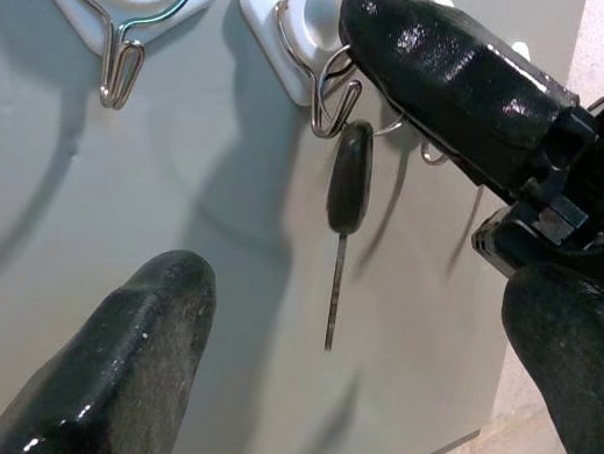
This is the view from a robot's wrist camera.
How far away does the spot at pixel 338,174 sit from the point where this was shot in cm? No need to be exact. -> Looks like 15 cm.
What depth would a depth sensor at the camera report for the spot at pixel 193,16 in cm? No need to be exact. -> I'd say 14 cm.
The spot at pixel 584,304 closer than 5 cm to the lens? Yes or no? -> No.
Need the farther of the spot at pixel 68,204 and the spot at pixel 372,248 from the camera. -> That would be the spot at pixel 372,248.
The spot at pixel 35,253 — depth in cm? No need to be exact. -> Roughly 13 cm.
Estimate depth: the spot at pixel 362,445. Measure in cm. No need to be exact. -> The depth is 23 cm.
Tell me the distance between the spot at pixel 35,253 and the spot at pixel 338,174. Measure in cm. No need to be exact. -> roughly 9 cm
